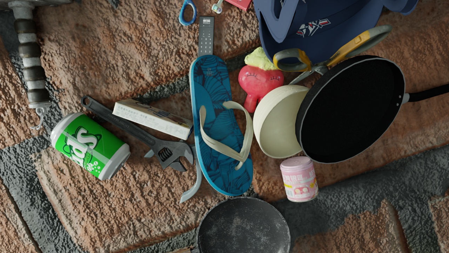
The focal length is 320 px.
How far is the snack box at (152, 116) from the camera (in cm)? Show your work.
Endpoints: (114, 104), (191, 131)
Physical size ≈ 16.3 cm
Apparent size = √((191 − 114)² + (131 − 104)²) = 82 px
Distance = focal length × physical size ÷ apparent size = 320 × 16.3 ÷ 82 = 63.6 cm
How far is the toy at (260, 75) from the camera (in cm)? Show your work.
Endpoints: (243, 106), (281, 71)
Physical size ≈ 10.3 cm
Apparent size = √((281 − 243)² + (106 − 71)²) = 52 px
Distance = focal length × physical size ÷ apparent size = 320 × 10.3 ÷ 52 = 63.4 cm
